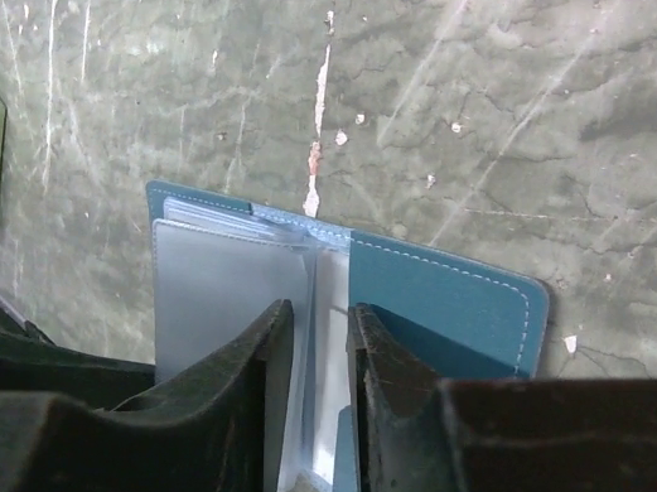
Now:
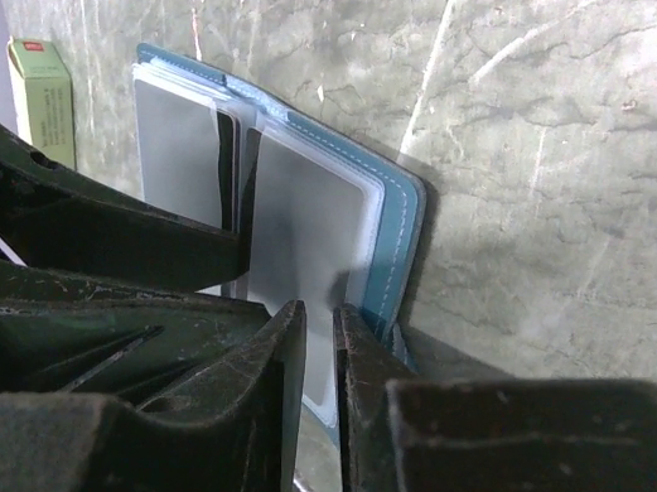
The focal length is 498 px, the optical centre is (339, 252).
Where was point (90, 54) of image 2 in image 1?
[57, 99]
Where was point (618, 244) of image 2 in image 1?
out of view
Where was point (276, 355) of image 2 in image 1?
on the gripper
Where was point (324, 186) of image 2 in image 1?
hidden
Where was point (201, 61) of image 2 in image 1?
[318, 209]
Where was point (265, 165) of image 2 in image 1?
hidden
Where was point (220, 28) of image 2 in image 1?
[371, 189]
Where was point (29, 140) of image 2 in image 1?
out of view
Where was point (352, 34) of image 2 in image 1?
out of view
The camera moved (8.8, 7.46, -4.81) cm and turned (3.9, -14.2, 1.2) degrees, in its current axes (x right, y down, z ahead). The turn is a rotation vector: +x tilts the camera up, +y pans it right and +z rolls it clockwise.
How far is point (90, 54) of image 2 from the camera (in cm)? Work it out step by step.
Same point in image 1: (57, 99)
Lens distortion: small
Corrected for the turn = (57, 99) rotated by (-3.9, 14.2, -1.2) degrees = (203, 152)
Parallax in x = 203 - 90 = 113 px
Pixels from centre = 203 - 339 = -136 px
Depth = (focal length · move right - pixels from centre · move ahead) / parallax = (498 · 8.8 - (-136) · (-4.81)) / 113 = (4382.4 - 654.16) / 113 = 3728.24 / 113 = 33.0 cm
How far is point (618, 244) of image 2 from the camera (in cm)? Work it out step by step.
Same point in image 1: out of view, so can't triangulate
Depth by eye ≈ 8.9 cm
